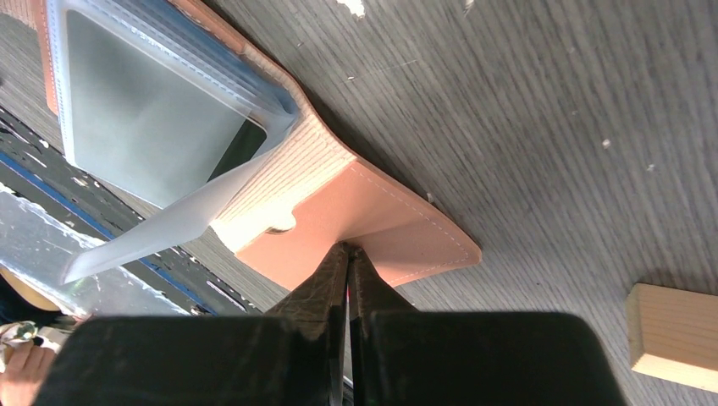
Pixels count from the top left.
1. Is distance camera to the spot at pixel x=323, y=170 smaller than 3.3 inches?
no
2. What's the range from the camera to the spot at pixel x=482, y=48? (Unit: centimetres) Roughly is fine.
8
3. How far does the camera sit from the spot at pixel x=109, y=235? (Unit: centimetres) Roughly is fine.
26
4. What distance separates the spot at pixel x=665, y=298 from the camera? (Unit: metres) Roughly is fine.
0.10
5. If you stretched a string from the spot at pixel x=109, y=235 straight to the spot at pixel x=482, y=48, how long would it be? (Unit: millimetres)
275
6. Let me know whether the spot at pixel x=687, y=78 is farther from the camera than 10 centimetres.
no
